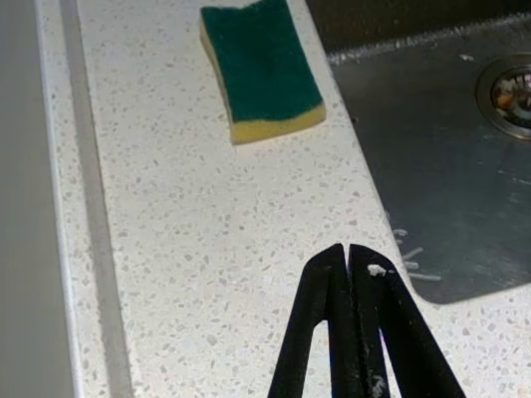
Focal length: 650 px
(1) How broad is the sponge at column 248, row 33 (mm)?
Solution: About 55 millimetres.
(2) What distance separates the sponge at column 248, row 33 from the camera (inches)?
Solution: About 16.4 inches.
